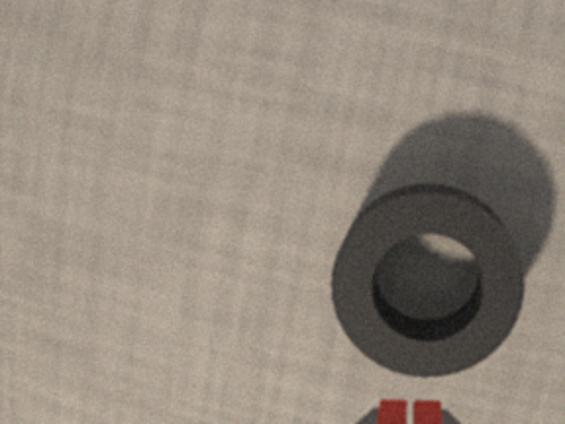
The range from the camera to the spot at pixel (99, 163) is 0.22 m.
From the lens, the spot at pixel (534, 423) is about 0.21 m away.
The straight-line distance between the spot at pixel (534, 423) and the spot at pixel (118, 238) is 0.15 m.
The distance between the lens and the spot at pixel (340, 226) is 0.21 m.
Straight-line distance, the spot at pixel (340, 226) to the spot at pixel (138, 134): 0.07 m.
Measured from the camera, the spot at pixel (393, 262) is 0.21 m away.
